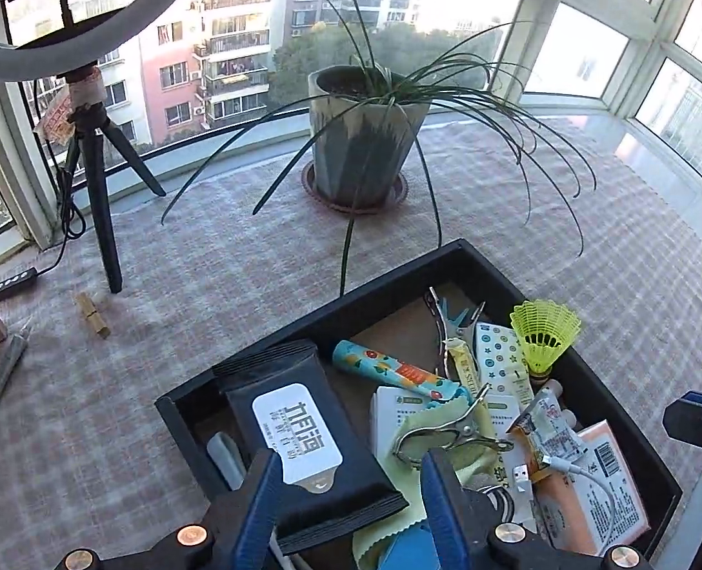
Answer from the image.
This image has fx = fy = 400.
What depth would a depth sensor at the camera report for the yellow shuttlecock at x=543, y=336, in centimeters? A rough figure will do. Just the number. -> 32
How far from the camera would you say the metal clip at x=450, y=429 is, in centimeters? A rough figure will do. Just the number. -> 24
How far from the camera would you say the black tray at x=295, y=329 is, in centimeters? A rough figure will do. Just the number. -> 30
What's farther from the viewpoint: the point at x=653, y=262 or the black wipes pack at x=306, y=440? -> point at x=653, y=262
